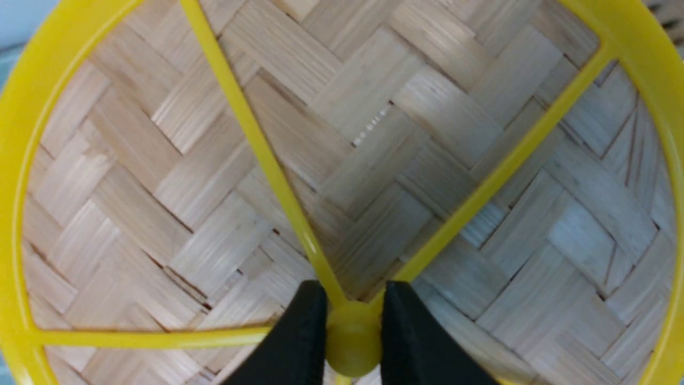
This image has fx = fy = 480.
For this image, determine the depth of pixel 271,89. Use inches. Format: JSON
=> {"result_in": 5.1}
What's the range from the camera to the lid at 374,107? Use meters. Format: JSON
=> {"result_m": 0.126}
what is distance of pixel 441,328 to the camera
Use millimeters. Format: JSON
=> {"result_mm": 92}
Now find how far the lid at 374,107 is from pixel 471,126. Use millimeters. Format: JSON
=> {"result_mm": 26}
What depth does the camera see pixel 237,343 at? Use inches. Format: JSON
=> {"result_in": 5.0}
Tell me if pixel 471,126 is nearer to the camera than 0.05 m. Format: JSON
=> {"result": false}
